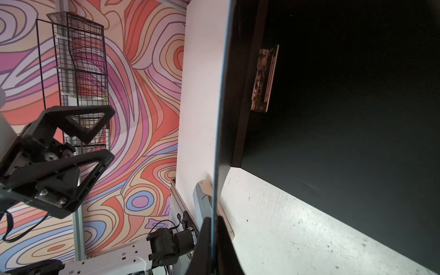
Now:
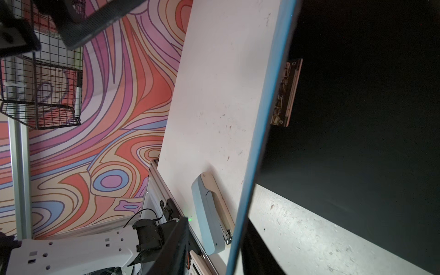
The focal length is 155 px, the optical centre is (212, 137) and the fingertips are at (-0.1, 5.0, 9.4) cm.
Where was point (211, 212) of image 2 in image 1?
[206, 212]
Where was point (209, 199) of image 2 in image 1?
[206, 202]
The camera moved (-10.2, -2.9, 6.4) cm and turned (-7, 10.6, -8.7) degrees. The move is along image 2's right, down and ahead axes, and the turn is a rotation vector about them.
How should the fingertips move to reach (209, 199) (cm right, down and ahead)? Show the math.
In image 1: (206, 202)
Lens distortion: small
Corrected for the turn = (206, 202) rotated by (7, -10.6, 8.7) degrees = (169, 179)
Parallax in x = 169 - 209 = -40 px
Pixels from centre = 169 - 212 = -43 px
Depth = (focal length * move right - pixels from centre * move ahead) / parallax = (155 * (-10.2) - (-43) * 6.4) / (-40) = (-1581 - (-275.2)) / (-40) = -1305.8 / (-40) = 32.6 cm
Right of the camera ~ -0.5 cm
Down from the camera ~ 12.3 cm
Offset = (right, down, depth) - fingertips = (-0.5, 12.3, 32.6) - (-0.1, 5.0, 9.4) = (-0.4, 7.3, 23.2) cm
Would the fingertips close on that exact spot? no
